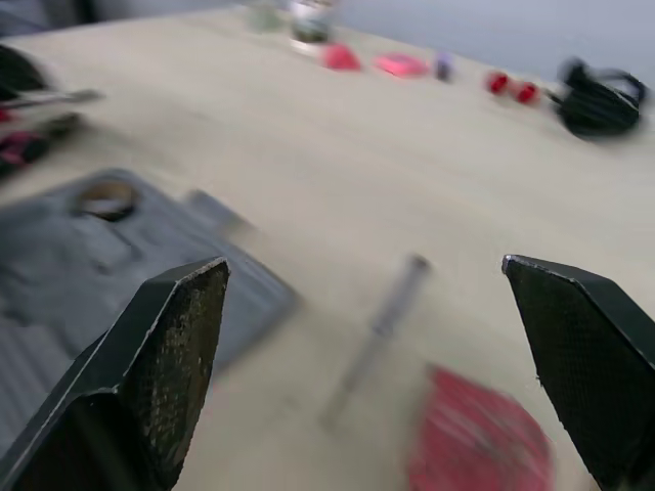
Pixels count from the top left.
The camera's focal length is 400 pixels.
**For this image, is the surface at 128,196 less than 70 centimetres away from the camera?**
Yes

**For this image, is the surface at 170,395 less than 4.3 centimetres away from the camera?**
No

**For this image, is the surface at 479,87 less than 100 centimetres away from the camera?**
Yes

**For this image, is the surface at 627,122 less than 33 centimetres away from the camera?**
No

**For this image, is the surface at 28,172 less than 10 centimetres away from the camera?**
No

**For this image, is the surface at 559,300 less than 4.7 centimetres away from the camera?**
No

